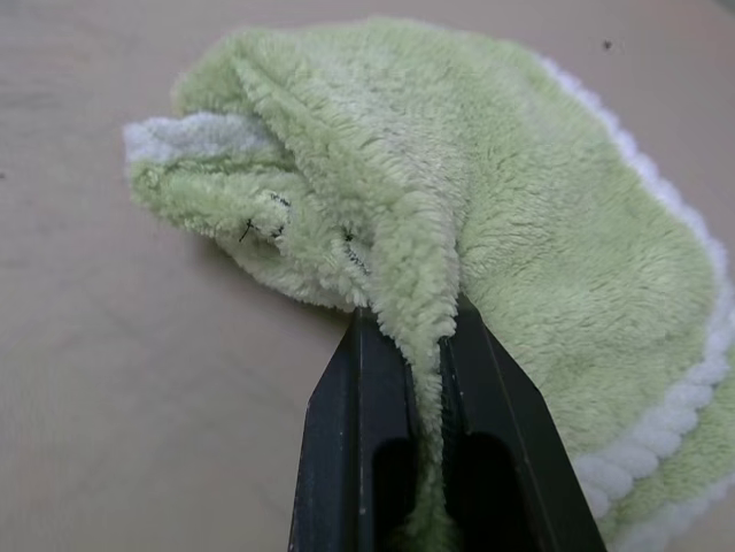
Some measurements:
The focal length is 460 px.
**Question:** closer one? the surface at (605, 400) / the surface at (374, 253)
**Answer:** the surface at (374, 253)

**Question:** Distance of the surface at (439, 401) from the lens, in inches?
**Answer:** 2.6 inches

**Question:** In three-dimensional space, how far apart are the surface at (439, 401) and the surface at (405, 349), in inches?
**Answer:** 0.4 inches

